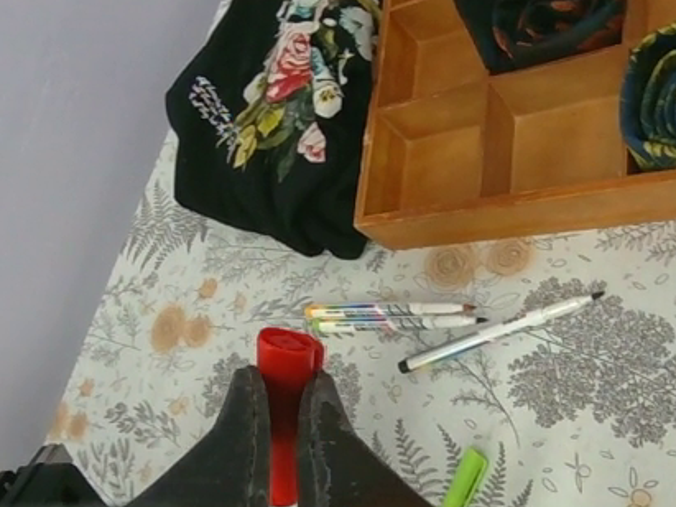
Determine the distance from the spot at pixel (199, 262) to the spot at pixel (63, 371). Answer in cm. 23.2 cm
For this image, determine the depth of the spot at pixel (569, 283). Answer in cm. 43.8 cm
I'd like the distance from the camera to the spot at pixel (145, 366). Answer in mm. 635 mm
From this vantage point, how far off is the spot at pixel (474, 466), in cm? 42.0 cm
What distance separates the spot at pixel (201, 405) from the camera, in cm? 57.7 cm
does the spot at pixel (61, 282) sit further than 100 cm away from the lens nope
